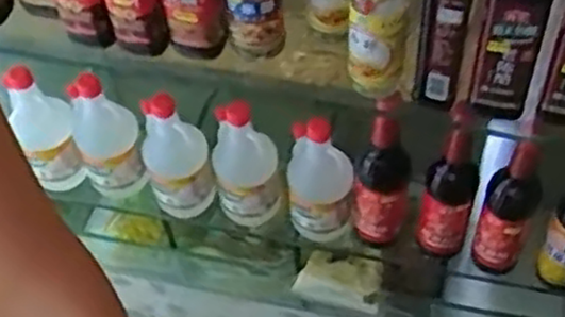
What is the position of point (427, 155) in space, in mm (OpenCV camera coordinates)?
(217, -4, 1174)

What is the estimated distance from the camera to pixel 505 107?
860mm

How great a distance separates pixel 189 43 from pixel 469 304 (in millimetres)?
622

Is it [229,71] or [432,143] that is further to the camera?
[229,71]

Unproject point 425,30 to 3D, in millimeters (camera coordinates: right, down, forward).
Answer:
(148, -133, 811)

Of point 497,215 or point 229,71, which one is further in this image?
point 229,71

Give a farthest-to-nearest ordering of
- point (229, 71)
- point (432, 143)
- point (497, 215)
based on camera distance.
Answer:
1. point (229, 71)
2. point (432, 143)
3. point (497, 215)

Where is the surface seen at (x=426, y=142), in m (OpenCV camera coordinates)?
(0.210, -0.024, 1.143)

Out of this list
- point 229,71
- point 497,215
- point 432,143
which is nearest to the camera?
point 497,215

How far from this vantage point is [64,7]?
0.933m

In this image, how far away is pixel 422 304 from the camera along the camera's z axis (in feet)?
4.193

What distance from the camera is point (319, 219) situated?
44.21 inches

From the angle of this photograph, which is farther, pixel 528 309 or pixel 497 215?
pixel 528 309

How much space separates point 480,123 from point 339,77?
476 mm

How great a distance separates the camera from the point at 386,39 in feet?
2.705

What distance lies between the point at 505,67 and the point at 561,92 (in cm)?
7.4

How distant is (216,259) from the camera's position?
1333 millimetres

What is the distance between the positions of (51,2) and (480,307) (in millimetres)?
768

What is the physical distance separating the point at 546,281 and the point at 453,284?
167 millimetres

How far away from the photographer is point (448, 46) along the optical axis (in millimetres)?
804

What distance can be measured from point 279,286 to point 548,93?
591 mm

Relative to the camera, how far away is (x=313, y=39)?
4.342ft

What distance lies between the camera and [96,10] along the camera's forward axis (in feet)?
3.046
